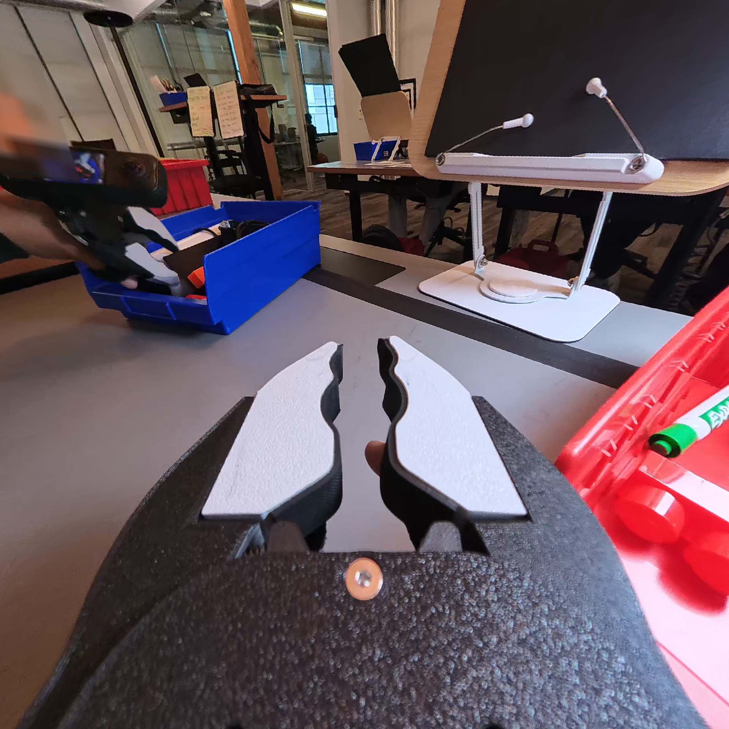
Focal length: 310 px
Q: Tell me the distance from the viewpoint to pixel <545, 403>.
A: approx. 264 mm
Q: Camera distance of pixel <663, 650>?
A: approx. 102 mm
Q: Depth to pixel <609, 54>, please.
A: approx. 260 mm
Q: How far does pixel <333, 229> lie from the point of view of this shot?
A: approx. 3527 mm
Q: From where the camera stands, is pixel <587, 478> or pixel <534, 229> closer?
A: pixel <587, 478>
